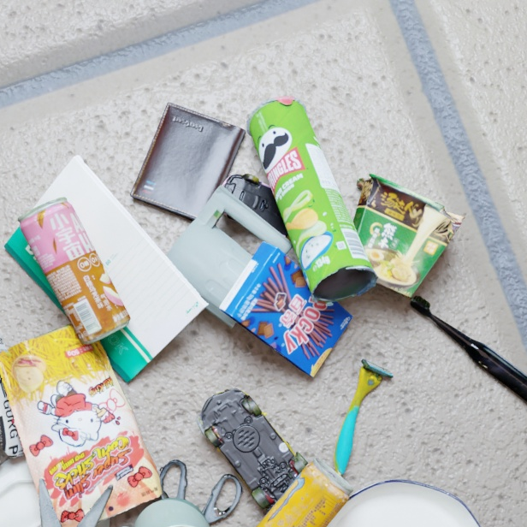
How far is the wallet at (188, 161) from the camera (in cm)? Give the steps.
Edges: (208, 116), (168, 211)
Actual size parallel to the image plane ≈ 11.8 cm
Size in the image = √((208 - 168)² + (211 - 116)²) = 103 px
Focal length ≈ 790 px
Distance from the camera = focal length · actual size / size in the image = 790 · 11.8 / 103 = 90.5 cm
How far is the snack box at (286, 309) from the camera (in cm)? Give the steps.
Edges: (240, 275), (335, 346)
Actual size parallel to the image plane ≈ 12.8 cm
Size in the image = √((335 - 240)² + (346 - 275)²) = 119 px
Distance from the camera = focal length · actual size / size in the image = 790 · 12.8 / 119 = 85.0 cm
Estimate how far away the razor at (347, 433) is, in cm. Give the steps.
Edges: (383, 368), (335, 467)
Actual size parallel to the image plane ≈ 12.5 cm
Size in the image = √((383 - 335)² + (467 - 368)²) = 110 px
Distance from the camera = focal length · actual size / size in the image = 790 · 12.5 / 110 = 89.8 cm
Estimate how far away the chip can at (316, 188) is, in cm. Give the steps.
Edges: (269, 101), (350, 297)
Actual size parallel to the image plane ≈ 22.5 cm
Size in the image = √((350 - 269)² + (297 - 101)²) = 212 px
Distance from the camera = focal length · actual size / size in the image = 790 · 22.5 / 212 = 83.8 cm
